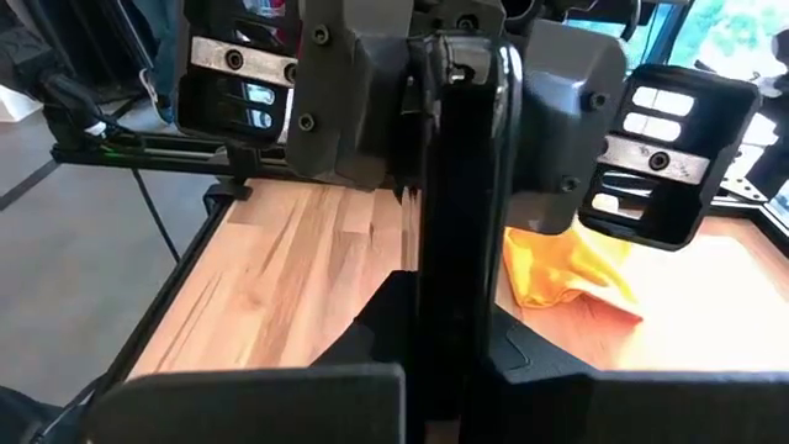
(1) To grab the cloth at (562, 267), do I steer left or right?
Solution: right
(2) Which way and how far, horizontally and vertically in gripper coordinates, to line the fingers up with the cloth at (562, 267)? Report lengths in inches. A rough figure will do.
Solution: 7 to the right / 6 down
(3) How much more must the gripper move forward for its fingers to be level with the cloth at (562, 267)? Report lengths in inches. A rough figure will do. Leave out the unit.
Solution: 12
